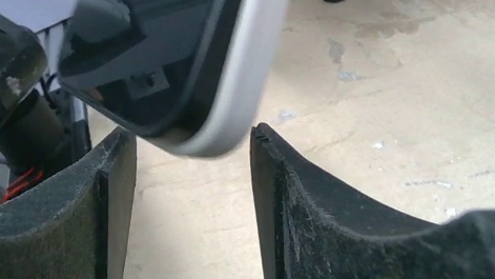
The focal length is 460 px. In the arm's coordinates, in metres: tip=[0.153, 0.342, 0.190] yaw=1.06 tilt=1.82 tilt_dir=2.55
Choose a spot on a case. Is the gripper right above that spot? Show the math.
Case: pixel (259, 25)
Where the gripper would land: (192, 132)
Offset right in the picture ≈ 0.031 m
Offset up in the picture ≈ -0.033 m (measured in the arm's xy plane; from this camera angle, the point appears above the landing spot)
Picture right, in the arm's axes = (cos(yaw), sin(yaw)) = (cos(1.06), sin(1.06)) = (0.489, 0.872)
Picture up, in the arm's axes = (-sin(yaw), cos(yaw)) = (-0.872, 0.489)
Move = offset right × picture right + offset up × picture up = 0.031 × (0.489, 0.872) + (-0.033) × (-0.872, 0.489) = (0.044, 0.011) m
New position = tip + move = (0.153, 0.342) + (0.044, 0.011) = (0.197, 0.353) m
Length of the move = √(0.044² + 0.011²) = 0.045 m
Lined up (within 0.02 m)? 0.045 ≥ 0.02, so no
